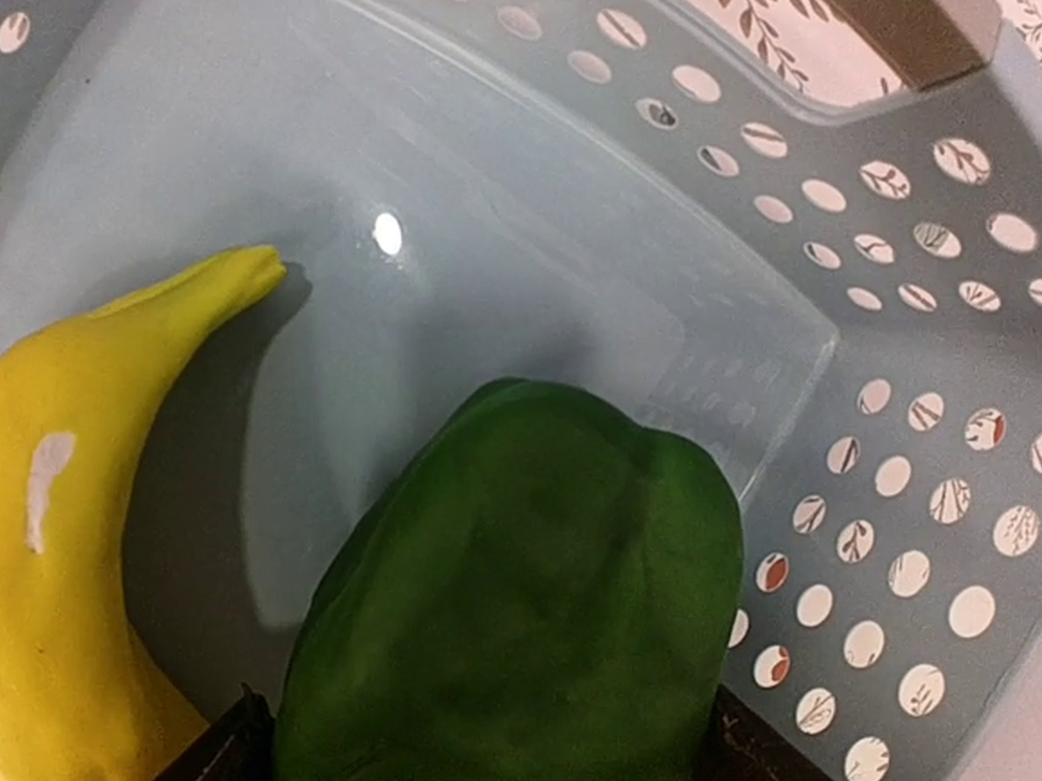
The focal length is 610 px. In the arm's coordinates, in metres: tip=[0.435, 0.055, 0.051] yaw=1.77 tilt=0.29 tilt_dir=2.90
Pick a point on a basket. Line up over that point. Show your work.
Basket: at (510, 179)
Spot straight below the gripper: (481, 723)
Error right in the picture ≈ 0.014 m
Error up in the picture ≈ 0.092 m
Picture right, in the arm's axes = (cos(yaw), sin(yaw)) = (cos(1.77), sin(1.77)) = (-0.198, 0.980)
Picture up, in the arm's axes = (-sin(yaw), cos(yaw)) = (-0.980, -0.198)
Move = error right × picture right + error up × picture up = 0.014 × (-0.198, 0.980) + 0.092 × (-0.980, -0.198) = (-0.093, -0.004) m
Target = tip + move = (0.435, 0.055) + (-0.093, -0.004) = (0.342, 0.051) m
Distance to move = √((-0.093)² + (-0.004)²) = 0.093 m
Already lined up (within 0.02 m)? 0.093 ≥ 0.02, so no
